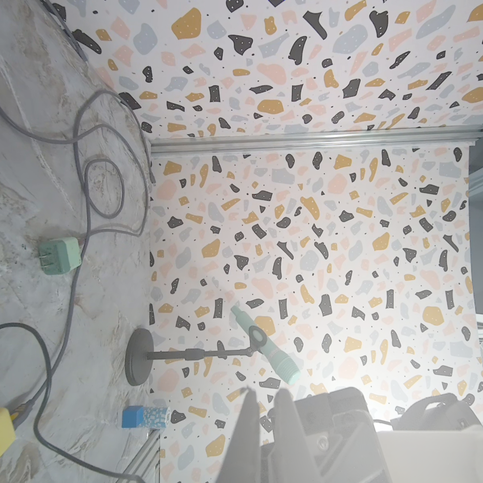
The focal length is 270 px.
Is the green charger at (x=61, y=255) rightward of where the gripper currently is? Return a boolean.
false
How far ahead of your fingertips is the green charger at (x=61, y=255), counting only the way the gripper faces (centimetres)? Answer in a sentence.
In the gripper's forward direction, the gap from the tips to the green charger at (x=61, y=255) measures 25.3 centimeters.
